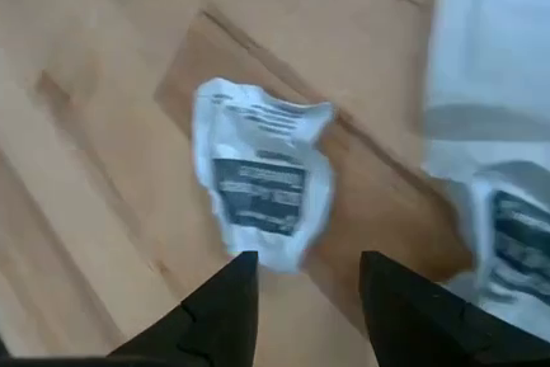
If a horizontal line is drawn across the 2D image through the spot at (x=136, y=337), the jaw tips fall above it.
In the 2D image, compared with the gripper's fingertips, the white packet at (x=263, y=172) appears higher.
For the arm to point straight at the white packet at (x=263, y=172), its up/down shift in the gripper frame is 2 centimetres up.
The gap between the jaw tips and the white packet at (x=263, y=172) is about 3 centimetres.
